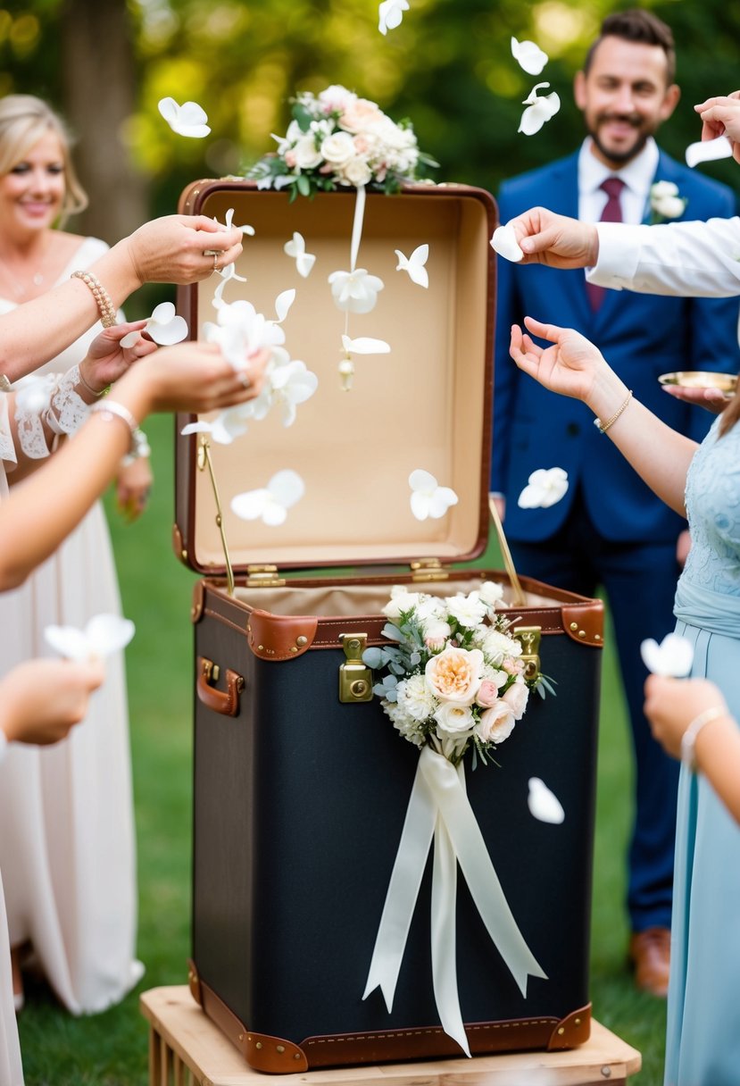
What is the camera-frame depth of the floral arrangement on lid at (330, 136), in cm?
246.7
